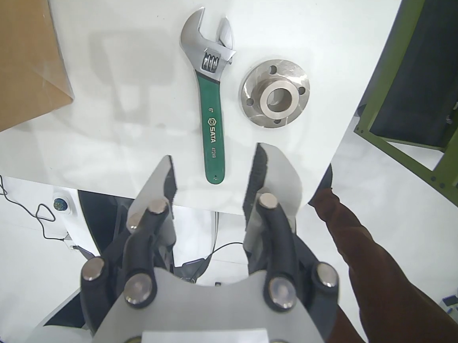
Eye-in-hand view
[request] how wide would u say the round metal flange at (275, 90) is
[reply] 5.7 centimeters
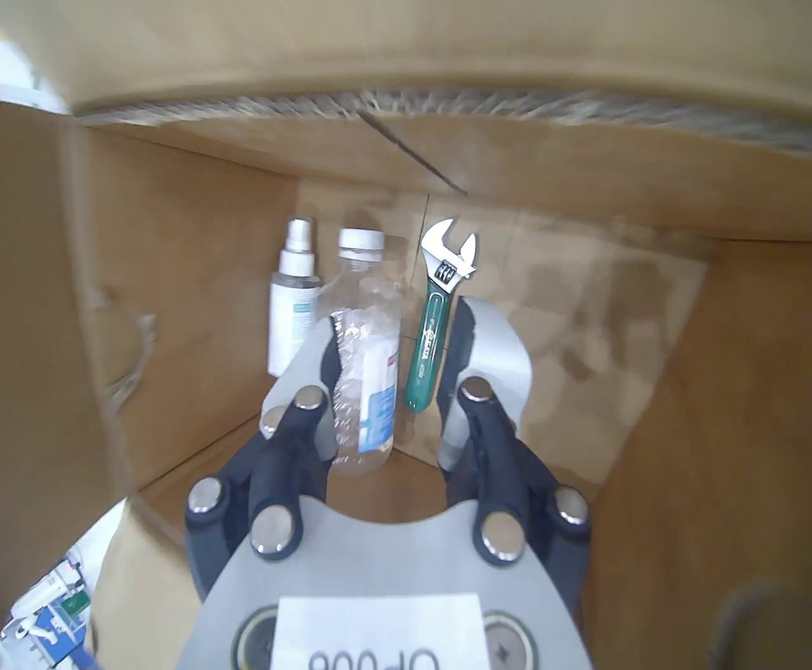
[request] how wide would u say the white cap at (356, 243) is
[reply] 1.9 centimeters
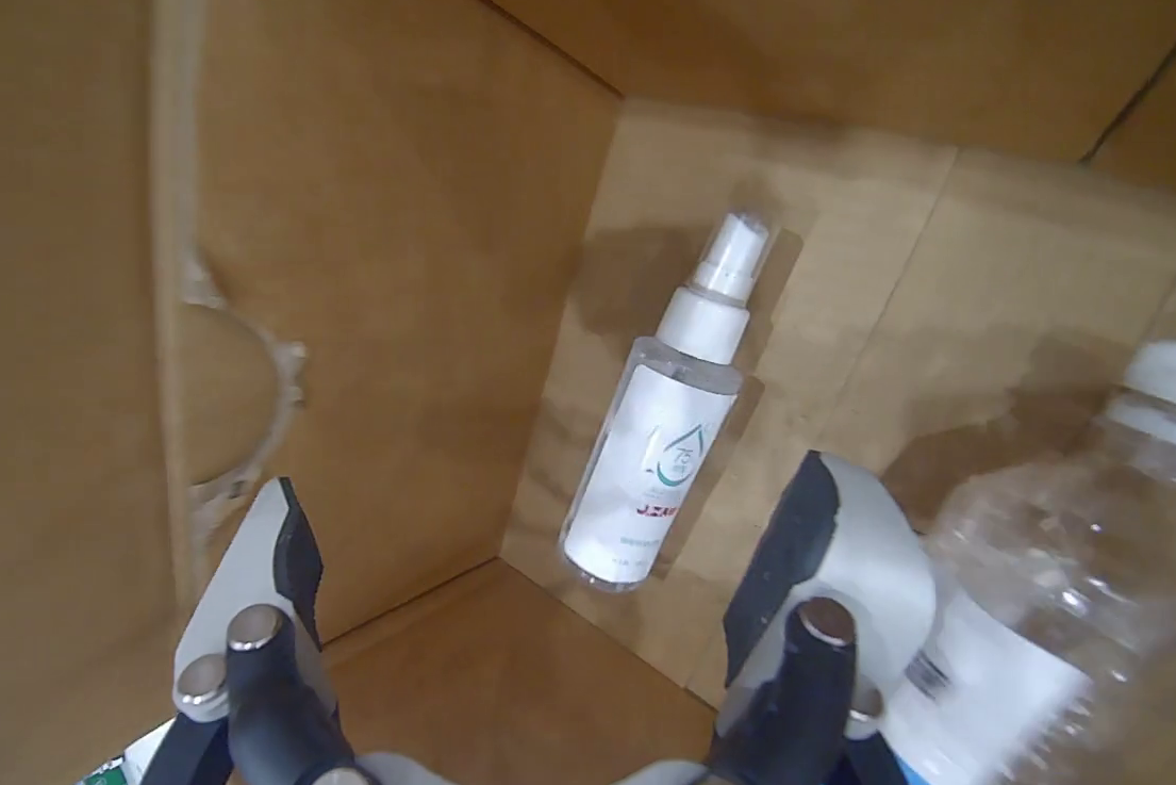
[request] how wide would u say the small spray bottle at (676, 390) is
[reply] 3.5 centimeters
